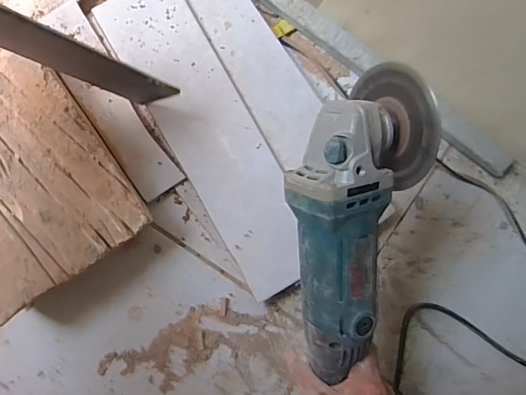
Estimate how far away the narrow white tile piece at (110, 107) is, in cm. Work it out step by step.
Edge pixels: (51, 11), (164, 194)
True size: about 25.8 cm
Apparent size = sqrt((164 - 51)^2 + (194 - 11)^2) = 215 px
Focal length: about 410 px
Depth = focal length * true size / apparent size = 410 * 25.8 / 215 = 49.2 cm
